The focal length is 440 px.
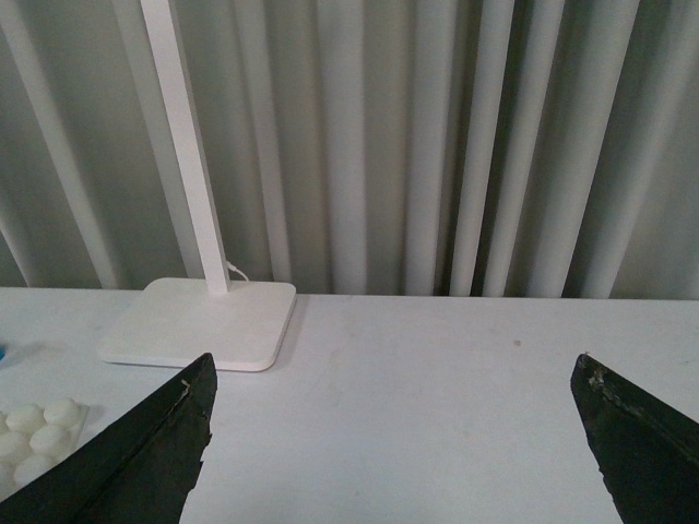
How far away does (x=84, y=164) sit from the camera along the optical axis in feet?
1.887

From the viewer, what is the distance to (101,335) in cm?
53.0

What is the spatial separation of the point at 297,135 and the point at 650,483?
525 millimetres

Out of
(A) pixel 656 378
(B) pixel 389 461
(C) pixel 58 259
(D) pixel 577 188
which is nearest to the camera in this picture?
(B) pixel 389 461

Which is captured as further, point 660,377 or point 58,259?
point 58,259

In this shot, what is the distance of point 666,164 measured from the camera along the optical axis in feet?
1.676

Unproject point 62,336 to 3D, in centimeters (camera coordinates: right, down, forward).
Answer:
(-35.2, 8.5, 52.8)

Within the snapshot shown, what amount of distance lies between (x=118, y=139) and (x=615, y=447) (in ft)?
2.062

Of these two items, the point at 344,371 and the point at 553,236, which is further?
the point at 553,236

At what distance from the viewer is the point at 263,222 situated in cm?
60.6

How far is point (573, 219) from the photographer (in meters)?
0.529

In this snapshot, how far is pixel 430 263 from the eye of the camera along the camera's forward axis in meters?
0.594

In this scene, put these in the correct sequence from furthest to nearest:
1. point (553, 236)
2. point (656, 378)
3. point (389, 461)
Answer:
1. point (553, 236)
2. point (656, 378)
3. point (389, 461)

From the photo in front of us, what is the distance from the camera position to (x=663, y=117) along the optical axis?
46.5cm

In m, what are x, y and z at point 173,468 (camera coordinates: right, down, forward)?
(-0.033, 0.037, 0.080)

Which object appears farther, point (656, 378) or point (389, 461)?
point (656, 378)

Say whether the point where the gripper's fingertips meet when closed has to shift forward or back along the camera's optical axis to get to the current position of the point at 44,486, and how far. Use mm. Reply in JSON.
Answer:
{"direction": "back", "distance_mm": 39}

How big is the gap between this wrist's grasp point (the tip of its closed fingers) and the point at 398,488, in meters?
0.301

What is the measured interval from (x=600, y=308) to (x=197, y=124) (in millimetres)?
544

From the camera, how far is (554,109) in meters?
0.498

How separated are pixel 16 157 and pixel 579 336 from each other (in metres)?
0.765

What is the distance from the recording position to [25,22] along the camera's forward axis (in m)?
0.485

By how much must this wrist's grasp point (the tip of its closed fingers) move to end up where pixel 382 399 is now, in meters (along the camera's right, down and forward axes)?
(0.025, 0.110, 0.336)

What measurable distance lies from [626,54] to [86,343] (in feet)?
2.288

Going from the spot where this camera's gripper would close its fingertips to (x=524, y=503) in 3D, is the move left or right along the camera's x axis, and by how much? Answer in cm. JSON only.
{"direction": "right", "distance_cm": 13.0}

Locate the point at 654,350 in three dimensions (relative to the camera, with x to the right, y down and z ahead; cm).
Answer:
(35.1, 9.6, 49.5)

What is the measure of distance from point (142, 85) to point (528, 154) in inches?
17.97
